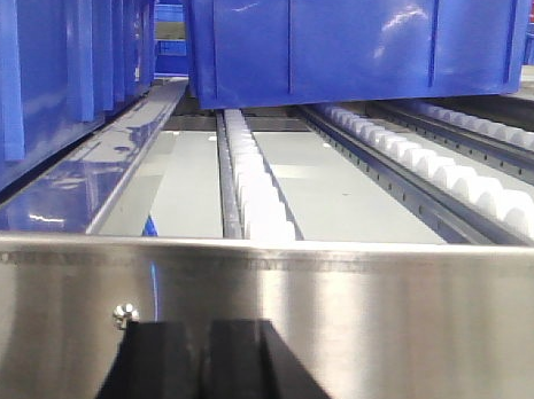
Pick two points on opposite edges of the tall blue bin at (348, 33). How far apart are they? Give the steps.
Physical span ≈ 43.6 cm
Endpoints: (188, 42), (526, 23)
Span in pixels = √((526 - 188)² + (42 - 23)²) = 339 px
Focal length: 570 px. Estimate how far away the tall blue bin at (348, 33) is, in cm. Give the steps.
Depth = focal length · physical span / span in pixels = 570 · 43.6 / 339 = 73.3 cm
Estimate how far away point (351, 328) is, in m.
0.186
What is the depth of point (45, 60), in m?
0.371
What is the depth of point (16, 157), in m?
0.307
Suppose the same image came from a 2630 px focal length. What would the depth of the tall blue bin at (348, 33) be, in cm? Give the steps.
Depth = focal length · physical span / span in pixels = 2630 · 43.6 / 339 = 338.3 cm
